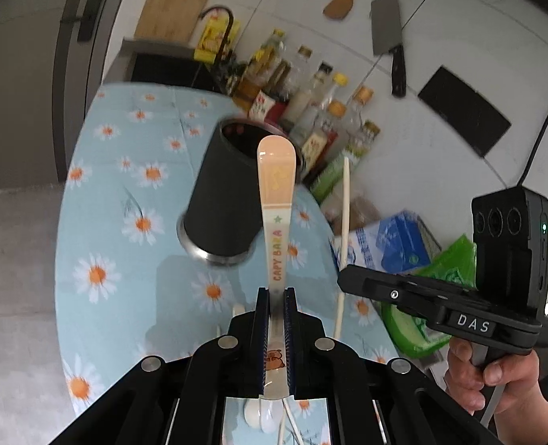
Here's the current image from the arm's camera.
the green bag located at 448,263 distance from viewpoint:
12.5 inches
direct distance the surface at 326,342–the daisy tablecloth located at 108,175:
15.3 inches
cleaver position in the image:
390,39
